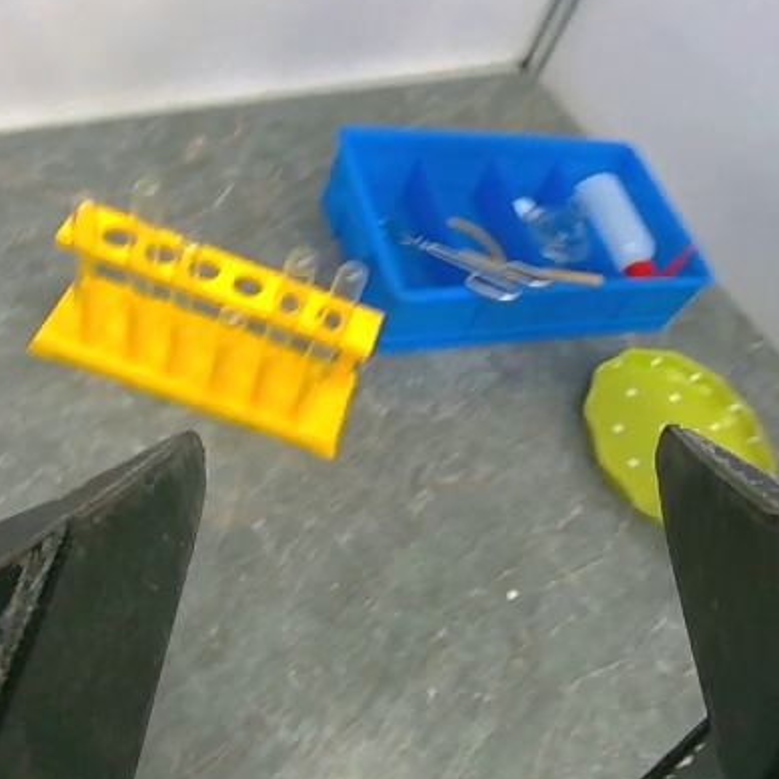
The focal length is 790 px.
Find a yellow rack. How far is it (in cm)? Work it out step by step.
Pixel: (189, 321)
Endpoints: (177, 399), (228, 252)
Apparent size = sqrt((228 - 177)**2 + (399 - 252)**2) = 156 px
Actual size ~ 11.6 cm
Depth = focal length * actual size / apparent size = 790 * 11.6 / 156 = 58.7 cm
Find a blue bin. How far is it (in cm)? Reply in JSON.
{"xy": [397, 181], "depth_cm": 77.7}
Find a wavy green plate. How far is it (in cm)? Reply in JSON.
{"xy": [641, 391], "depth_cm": 75.2}
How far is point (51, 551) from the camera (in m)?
0.090
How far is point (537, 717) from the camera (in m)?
0.544
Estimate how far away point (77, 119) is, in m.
0.716
